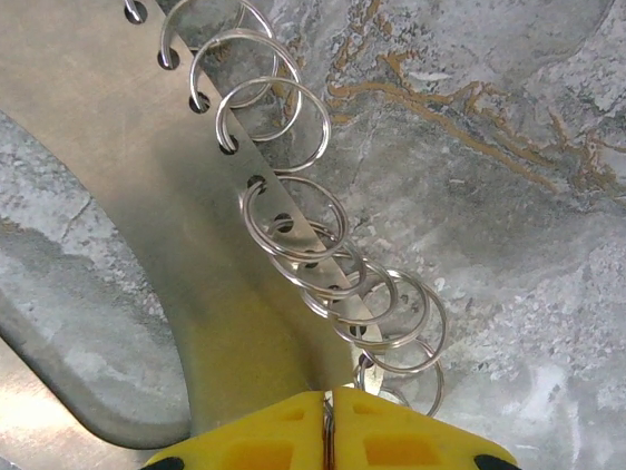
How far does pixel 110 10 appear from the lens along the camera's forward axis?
0.087 m

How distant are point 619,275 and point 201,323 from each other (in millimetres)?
117

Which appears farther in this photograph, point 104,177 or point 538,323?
point 538,323

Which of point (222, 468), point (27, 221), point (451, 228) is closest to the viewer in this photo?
point (222, 468)

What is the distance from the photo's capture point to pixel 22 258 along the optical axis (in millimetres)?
89

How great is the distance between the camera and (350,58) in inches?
3.90

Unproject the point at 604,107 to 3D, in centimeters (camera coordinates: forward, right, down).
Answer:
(11.5, 7.9, -3.5)

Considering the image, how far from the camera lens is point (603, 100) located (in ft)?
0.377

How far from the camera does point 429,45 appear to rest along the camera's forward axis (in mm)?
103

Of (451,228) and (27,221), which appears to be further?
(451,228)

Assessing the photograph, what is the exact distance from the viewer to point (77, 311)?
0.301ft

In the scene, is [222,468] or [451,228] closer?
[222,468]

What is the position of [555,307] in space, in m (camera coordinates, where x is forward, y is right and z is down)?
(0.118, 0.067, 0.020)

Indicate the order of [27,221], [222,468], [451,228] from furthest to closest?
[451,228] > [27,221] > [222,468]

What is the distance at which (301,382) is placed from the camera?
4.04 inches

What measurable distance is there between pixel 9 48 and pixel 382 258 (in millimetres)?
88

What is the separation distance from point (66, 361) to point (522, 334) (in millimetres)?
113

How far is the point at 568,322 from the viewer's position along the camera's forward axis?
0.393 feet

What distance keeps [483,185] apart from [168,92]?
7.7 centimetres

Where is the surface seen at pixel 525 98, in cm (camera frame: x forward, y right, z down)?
(11.0, 5.4, -3.5)

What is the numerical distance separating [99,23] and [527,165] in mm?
104

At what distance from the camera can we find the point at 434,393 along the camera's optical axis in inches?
4.43

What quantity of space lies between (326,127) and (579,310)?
3.48 inches
